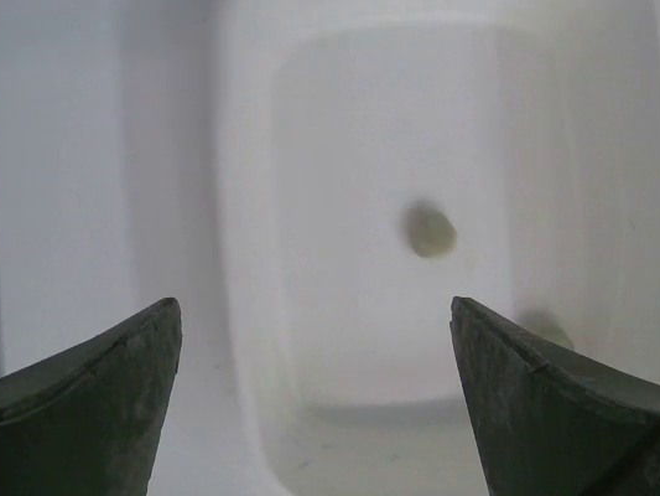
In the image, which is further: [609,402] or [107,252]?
[107,252]

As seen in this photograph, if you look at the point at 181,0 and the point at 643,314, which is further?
the point at 181,0

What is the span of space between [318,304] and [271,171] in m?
0.10

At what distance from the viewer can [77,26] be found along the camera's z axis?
0.35 metres

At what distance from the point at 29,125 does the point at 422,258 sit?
308mm

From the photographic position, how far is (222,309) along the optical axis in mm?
360

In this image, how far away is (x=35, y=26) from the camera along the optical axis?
34.6 cm

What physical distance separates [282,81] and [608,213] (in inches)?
10.03

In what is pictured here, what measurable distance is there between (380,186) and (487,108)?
3.92 inches

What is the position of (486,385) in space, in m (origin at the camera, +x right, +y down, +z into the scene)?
(0.038, 0.034, 0.118)

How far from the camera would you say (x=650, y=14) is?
0.29 metres

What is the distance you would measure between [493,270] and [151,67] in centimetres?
29.7

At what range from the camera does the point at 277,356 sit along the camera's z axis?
1.186ft

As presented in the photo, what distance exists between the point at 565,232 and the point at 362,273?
0.520 ft

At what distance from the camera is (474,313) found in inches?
5.05

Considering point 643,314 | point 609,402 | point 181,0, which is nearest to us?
point 609,402

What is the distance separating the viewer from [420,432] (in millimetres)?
365

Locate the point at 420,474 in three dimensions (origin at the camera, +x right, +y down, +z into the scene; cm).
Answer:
(6.3, 15.7, 33.3)

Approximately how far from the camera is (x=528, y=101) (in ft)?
1.19

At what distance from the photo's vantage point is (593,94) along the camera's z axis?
0.35 meters

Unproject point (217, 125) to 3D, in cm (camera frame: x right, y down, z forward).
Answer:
(-8.3, -9.0, 35.4)

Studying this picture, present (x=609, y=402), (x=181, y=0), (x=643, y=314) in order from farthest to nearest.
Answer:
(x=181, y=0) > (x=643, y=314) > (x=609, y=402)

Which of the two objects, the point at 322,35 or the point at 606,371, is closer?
the point at 606,371
